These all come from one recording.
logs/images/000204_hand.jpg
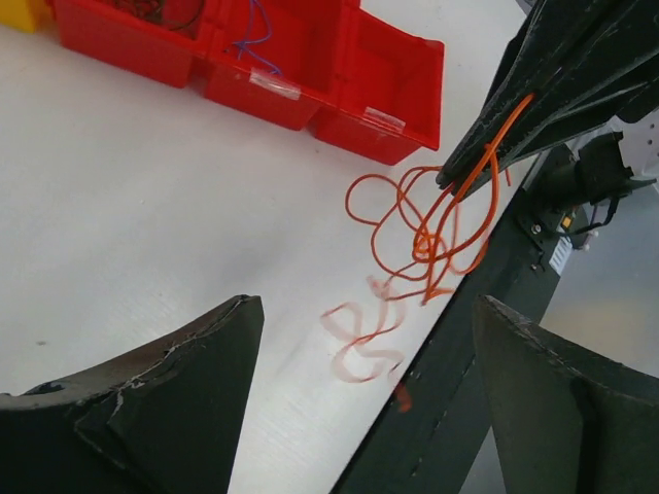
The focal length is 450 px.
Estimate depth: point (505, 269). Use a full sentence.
Point (505, 269) is at a depth of 22.7 in.
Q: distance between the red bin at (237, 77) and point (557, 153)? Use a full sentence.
Between the red bin at (237, 77) and point (557, 153), the distance is 20.6 in.
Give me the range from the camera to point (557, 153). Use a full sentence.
From the lens, point (557, 153) is about 26.7 in away.
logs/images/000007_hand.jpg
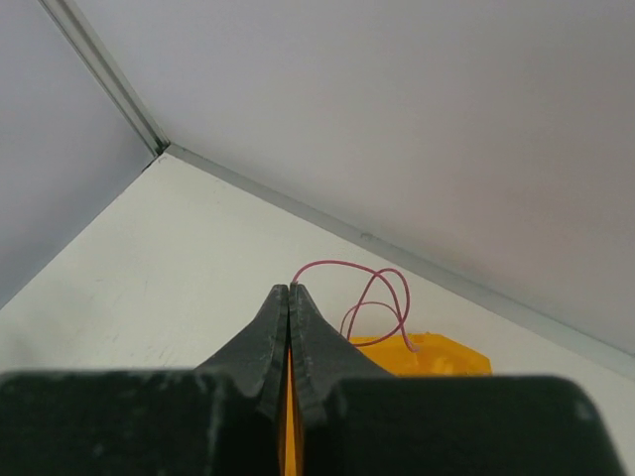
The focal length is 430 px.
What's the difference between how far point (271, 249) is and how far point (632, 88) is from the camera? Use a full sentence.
Subtracting the depth of point (632, 88) from that of point (271, 249) gives 11.9 in.
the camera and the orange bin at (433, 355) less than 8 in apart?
No.
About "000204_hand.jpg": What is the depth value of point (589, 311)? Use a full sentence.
The depth of point (589, 311) is 25.2 in.
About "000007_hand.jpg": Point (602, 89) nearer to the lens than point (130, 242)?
Yes.
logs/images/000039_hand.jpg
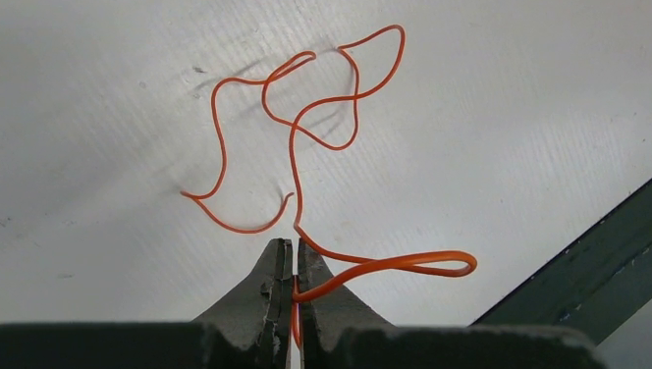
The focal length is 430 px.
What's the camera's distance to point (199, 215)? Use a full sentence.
The depth of point (199, 215) is 9.2 in.
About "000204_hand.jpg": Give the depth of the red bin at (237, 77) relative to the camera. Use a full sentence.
The z-distance from the camera to the red bin at (237, 77) is 15.7 in.
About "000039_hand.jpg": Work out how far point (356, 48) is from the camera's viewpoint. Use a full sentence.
Point (356, 48) lies at roughly 9.7 in from the camera.
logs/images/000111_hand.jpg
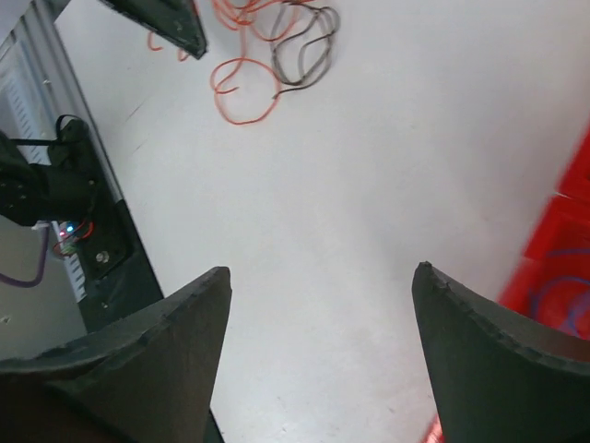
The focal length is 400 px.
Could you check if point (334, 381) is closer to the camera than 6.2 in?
No.
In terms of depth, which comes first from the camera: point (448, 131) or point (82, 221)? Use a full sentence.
Depth-wise, of point (448, 131) and point (82, 221), the nearer is point (448, 131).
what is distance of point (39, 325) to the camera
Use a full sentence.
From the lens, point (39, 325) is about 21.7 in away.
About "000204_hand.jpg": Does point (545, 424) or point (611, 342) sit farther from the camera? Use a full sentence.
From the camera's viewpoint, the farther of point (545, 424) and point (611, 342) is point (611, 342).
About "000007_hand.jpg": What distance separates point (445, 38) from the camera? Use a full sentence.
Along the camera's viewing axis, point (445, 38) is 10.1 in out.
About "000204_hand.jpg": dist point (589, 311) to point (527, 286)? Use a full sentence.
The distance of point (589, 311) from point (527, 286) is about 5.4 in.
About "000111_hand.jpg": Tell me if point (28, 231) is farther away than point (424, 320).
Yes.
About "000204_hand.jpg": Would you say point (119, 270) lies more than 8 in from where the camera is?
Yes.
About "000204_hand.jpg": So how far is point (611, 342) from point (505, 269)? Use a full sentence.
The estimated distance from point (505, 269) to point (611, 342) is 9.6 in.
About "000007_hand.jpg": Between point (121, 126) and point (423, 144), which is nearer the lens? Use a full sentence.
Between point (423, 144) and point (121, 126), the one more in the foreground is point (423, 144).
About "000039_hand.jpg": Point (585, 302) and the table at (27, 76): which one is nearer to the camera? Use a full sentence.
Measured from the camera, the closer of point (585, 302) and the table at (27, 76) is the table at (27, 76).
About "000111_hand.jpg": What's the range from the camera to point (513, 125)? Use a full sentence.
The range from the camera to point (513, 125) is 10.8 in.
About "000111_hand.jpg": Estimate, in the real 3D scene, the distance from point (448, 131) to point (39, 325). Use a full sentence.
As the crow flies, point (448, 131) to point (39, 325) is 22.1 in.
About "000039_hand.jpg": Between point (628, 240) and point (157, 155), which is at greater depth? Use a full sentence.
From the camera's viewpoint, the farther of point (628, 240) and point (157, 155) is point (628, 240).
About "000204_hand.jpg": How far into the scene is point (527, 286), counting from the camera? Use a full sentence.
Along the camera's viewing axis, point (527, 286) is 23.2 in out.
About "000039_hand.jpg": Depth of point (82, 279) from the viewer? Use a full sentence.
Point (82, 279) is at a depth of 8.5 in.
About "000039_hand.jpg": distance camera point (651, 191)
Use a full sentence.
Point (651, 191) has a depth from the camera of 15.7 in.
